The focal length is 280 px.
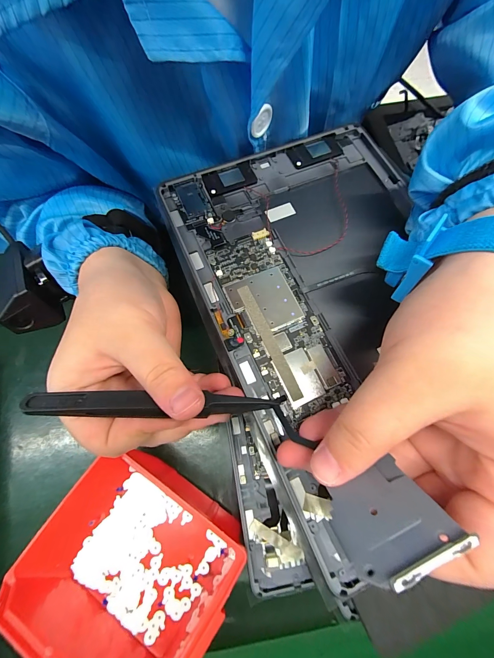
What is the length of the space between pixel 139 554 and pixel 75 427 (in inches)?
6.90

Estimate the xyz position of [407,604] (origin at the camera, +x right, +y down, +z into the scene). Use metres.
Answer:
(0.088, 0.152, 0.156)

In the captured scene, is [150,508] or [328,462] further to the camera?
[150,508]

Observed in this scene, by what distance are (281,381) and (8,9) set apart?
21.4 cm

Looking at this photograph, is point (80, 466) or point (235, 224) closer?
point (235, 224)

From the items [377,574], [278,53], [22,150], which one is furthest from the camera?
[22,150]

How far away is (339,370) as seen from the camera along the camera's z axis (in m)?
0.164

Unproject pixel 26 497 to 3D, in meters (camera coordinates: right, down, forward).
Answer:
(-0.199, 0.152, 0.255)

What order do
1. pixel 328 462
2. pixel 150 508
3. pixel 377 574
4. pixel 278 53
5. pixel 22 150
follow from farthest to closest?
pixel 150 508
pixel 22 150
pixel 278 53
pixel 328 462
pixel 377 574

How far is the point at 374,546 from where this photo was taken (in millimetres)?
82

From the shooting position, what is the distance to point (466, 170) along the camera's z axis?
0.150 m

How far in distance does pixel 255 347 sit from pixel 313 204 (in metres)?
0.119

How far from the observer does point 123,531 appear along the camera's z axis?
0.783ft

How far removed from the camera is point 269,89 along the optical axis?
0.516 feet

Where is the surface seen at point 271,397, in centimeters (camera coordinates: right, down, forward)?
(1.3, 3.8, 15.8)

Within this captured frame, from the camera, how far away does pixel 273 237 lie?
193 millimetres

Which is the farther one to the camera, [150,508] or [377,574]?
[150,508]

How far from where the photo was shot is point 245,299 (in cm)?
17.5

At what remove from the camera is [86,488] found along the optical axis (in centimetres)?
22.7

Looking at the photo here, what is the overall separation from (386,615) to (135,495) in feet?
0.650

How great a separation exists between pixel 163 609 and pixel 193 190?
1.061 feet

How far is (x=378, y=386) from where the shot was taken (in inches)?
3.81

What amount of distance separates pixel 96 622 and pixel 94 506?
0.083 metres
